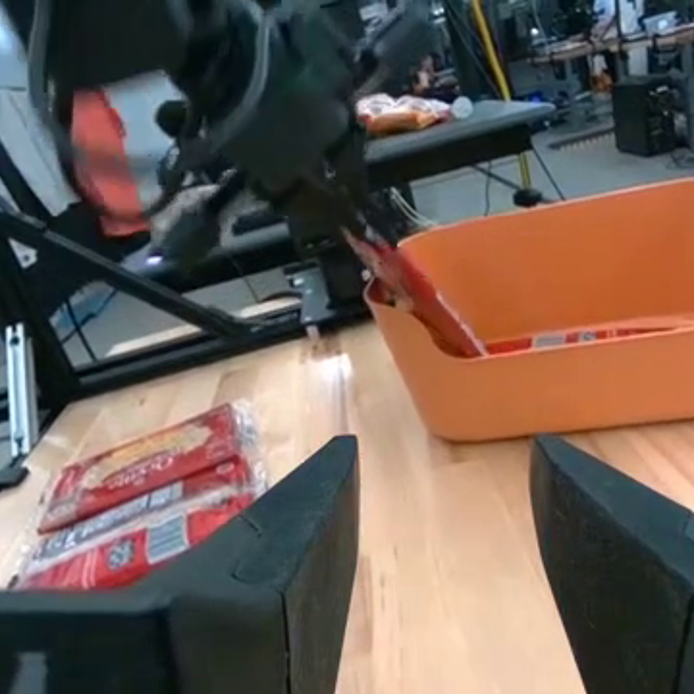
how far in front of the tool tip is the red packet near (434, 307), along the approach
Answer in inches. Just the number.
11.8
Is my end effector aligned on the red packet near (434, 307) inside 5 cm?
No.
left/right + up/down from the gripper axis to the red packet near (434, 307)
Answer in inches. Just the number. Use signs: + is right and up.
0.7, -2.4
